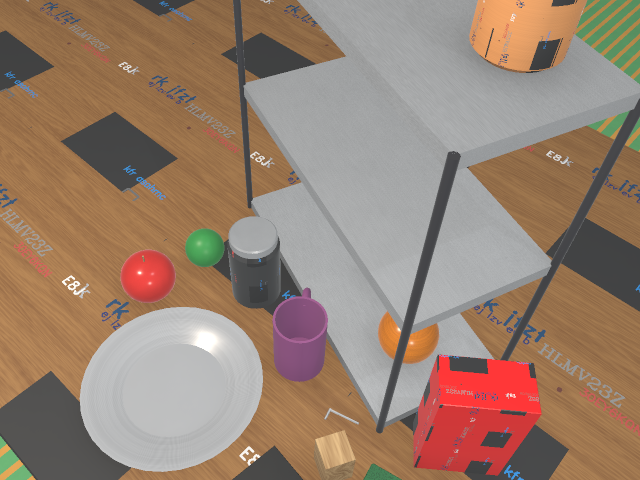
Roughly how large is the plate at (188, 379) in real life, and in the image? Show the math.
Actual size ≈ 22.2 cm
Endpoints: (88, 430), (254, 347)
Size in pixels = sqrt((254 - 88)^2 + (430 - 347)^2) = 186 px
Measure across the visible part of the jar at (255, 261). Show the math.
Actual size ≈ 6.5 cm
Endpoints: (229, 263), (279, 261)
Size in pixels = sqrt((279 - 229)^2 + (263 - 261)^2) = 50 px
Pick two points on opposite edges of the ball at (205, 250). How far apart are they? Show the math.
Actual size ≈ 5.4 cm
Endpoints: (205, 228), (205, 266)
Size in pixels = 266 - 228 = 38 px
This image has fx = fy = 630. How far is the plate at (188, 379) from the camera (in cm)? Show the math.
Distance = focal length * actual size / size in pixels = 630 * 22.2 / 186 = 75.2 cm
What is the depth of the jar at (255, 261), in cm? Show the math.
Distance = focal length * actual size / size in pixels = 630 * 6.5 / 50 = 81.9 cm
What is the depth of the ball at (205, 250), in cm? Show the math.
Distance = focal length * actual size / size in pixels = 630 * 5.4 / 38 = 89.5 cm
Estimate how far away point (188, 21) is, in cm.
135.7
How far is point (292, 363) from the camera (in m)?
0.79
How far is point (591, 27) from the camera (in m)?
2.90
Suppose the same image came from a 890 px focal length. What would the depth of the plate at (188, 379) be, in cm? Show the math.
Distance = focal length * actual size / size in pixels = 890 * 22.2 / 186 = 106.2 cm
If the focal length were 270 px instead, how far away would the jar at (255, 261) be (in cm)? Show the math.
Distance = focal length * actual size / size in pixels = 270 * 6.5 / 50 = 35.1 cm
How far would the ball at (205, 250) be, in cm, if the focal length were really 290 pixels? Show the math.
Distance = focal length * actual size / size in pixels = 290 * 5.4 / 38 = 41.2 cm
